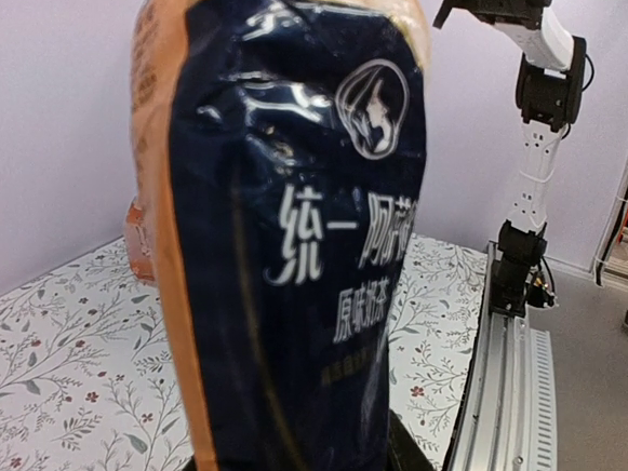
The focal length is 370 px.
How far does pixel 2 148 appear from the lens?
451 millimetres

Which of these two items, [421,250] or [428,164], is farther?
[428,164]

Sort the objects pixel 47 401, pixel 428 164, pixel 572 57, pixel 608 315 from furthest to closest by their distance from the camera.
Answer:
pixel 428 164 → pixel 608 315 → pixel 572 57 → pixel 47 401

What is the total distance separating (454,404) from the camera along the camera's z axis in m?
0.399

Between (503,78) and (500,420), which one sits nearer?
(500,420)

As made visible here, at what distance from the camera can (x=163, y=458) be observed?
30.5 cm

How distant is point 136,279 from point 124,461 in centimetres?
35.3

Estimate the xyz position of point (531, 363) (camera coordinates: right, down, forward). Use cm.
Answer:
(32.5, 19.0, 46.2)

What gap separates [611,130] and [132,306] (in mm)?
1022

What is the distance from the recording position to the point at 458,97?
30.06 inches

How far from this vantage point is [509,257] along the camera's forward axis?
61.1 cm

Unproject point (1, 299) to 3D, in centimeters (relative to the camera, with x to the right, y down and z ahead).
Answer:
(-54.3, 11.1, 47.4)

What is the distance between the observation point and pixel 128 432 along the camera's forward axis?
1.060ft

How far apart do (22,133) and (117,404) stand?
0.478m

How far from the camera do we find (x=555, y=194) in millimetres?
735

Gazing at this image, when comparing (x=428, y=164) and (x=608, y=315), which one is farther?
(x=428, y=164)

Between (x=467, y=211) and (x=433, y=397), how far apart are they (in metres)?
0.558

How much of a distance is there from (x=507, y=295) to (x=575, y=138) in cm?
41.0

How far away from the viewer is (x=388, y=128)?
0.185 feet

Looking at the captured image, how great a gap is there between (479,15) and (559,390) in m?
0.483

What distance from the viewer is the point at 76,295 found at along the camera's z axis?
52.2cm

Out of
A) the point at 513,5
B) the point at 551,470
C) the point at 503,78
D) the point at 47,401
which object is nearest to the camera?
the point at 513,5

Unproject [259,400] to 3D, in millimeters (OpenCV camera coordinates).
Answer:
(-8, 23, 48)
